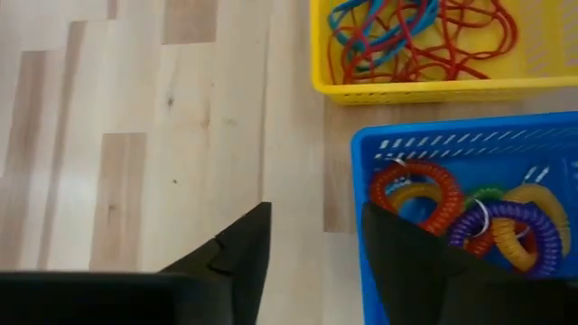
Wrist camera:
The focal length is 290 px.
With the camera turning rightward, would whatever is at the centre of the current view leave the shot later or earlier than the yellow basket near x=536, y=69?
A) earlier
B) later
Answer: A
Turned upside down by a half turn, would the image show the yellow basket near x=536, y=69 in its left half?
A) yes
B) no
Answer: A
